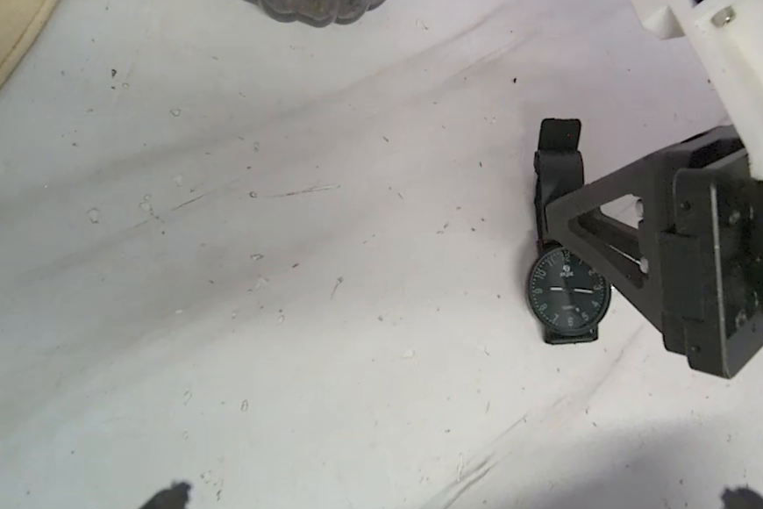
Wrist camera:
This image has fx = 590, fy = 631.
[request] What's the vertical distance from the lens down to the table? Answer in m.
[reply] The camera is at 0.259 metres.
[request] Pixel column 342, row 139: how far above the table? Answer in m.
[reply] Its height is 0.000 metres.
